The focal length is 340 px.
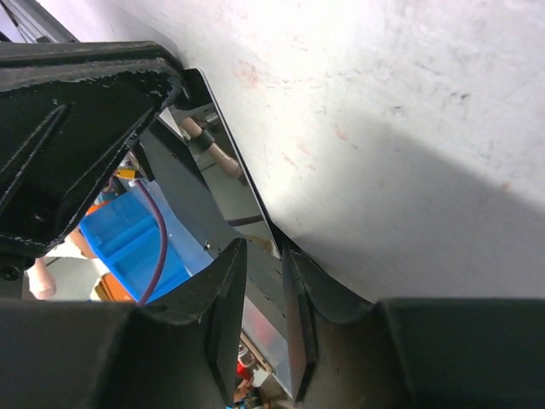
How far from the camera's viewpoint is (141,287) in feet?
2.04

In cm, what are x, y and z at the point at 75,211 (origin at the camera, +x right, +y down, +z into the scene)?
(-7.4, 0.3, 12.6)

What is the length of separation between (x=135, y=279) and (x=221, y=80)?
1.944ft

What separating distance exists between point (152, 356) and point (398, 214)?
5.6 cm

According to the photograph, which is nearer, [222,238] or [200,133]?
[200,133]

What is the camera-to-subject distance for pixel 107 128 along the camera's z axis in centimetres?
11.6

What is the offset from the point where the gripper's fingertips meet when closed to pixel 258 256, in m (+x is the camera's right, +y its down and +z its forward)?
(-0.004, 0.011, 0.039)

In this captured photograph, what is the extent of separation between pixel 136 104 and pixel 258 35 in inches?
2.30

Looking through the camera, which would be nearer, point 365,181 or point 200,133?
point 365,181

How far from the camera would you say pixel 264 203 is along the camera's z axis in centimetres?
13.4

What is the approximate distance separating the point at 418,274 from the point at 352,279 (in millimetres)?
34

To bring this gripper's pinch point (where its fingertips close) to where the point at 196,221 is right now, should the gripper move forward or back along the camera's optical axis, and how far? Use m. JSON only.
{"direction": "forward", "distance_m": 0.123}

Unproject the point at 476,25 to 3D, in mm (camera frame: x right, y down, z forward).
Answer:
(25, -22, 40)

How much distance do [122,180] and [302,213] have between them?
64.9cm

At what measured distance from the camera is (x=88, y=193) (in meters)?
0.12

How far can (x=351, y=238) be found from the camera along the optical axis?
97mm

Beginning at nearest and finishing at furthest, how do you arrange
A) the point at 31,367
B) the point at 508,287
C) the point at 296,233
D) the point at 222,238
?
the point at 31,367
the point at 508,287
the point at 296,233
the point at 222,238

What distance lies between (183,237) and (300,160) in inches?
14.02

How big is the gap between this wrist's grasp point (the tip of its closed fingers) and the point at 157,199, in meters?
0.29

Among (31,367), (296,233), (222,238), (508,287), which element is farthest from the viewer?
(222,238)

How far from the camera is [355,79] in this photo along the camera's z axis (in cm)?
6.0

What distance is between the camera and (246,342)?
0.56 meters

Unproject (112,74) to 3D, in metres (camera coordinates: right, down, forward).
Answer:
(-0.049, -0.040, 0.104)

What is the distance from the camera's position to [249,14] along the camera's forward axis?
0.239ft

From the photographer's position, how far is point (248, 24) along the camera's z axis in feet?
0.25

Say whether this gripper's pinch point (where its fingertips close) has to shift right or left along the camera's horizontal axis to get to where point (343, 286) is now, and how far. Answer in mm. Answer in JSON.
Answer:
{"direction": "right", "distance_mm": 23}

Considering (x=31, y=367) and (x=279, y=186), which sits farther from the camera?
(x=279, y=186)
